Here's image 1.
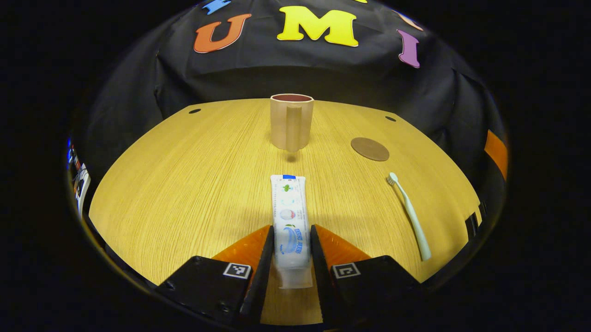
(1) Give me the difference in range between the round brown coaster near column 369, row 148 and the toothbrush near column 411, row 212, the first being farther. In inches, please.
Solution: 5.9 in
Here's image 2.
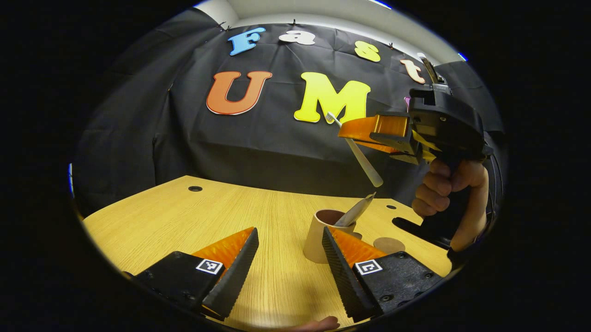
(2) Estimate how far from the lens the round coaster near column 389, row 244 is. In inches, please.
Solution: 10.0 in
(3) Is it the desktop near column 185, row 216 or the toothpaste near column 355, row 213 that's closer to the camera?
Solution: the toothpaste
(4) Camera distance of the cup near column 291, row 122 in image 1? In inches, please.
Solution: 8.4 in
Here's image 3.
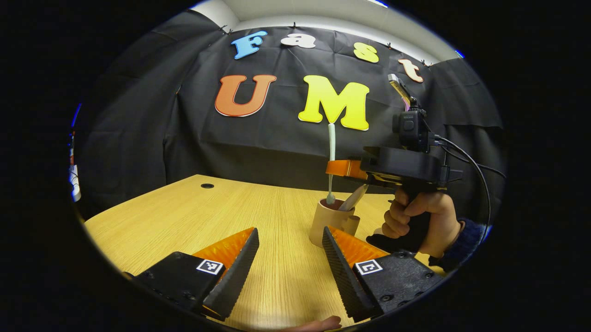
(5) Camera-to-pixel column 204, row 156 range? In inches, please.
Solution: 23.5 in
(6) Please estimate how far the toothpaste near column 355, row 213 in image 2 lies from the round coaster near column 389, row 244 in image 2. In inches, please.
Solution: 8.1 in
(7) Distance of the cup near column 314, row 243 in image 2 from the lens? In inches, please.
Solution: 7.9 in
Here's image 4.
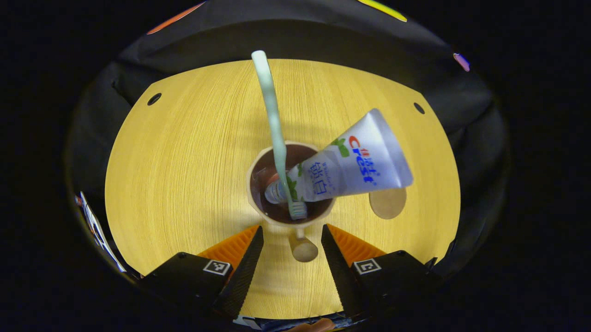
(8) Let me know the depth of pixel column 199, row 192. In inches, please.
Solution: 7.8 in
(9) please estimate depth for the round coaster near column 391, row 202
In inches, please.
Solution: 8.9 in
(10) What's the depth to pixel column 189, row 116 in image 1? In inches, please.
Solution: 17.1 in
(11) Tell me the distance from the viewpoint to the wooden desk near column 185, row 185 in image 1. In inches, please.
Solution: 7.5 in
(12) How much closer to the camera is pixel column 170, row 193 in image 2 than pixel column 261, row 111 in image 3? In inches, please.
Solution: 11.1 in
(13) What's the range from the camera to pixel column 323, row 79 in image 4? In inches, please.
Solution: 12.3 in
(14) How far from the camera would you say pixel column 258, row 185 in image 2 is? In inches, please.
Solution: 23.7 in
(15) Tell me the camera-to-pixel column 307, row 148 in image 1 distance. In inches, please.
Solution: 11.2 in
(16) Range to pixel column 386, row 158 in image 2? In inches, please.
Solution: 24.0 in
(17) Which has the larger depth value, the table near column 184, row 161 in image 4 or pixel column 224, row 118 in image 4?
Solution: pixel column 224, row 118 in image 4
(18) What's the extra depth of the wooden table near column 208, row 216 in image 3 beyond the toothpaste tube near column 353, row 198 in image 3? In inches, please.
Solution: 1.8 in
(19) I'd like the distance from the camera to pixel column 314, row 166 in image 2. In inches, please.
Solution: 23.5 in
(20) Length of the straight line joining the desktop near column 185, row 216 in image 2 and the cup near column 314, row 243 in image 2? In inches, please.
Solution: 10.9 in
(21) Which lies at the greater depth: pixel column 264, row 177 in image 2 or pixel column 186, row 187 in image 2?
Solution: pixel column 264, row 177 in image 2
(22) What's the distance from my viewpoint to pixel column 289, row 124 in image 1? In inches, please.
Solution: 8.5 in
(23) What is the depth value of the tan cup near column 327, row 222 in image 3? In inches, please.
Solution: 9.2 in
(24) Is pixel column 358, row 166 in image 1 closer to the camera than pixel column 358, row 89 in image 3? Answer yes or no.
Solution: yes
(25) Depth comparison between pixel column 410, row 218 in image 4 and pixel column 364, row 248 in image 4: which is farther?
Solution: pixel column 410, row 218 in image 4
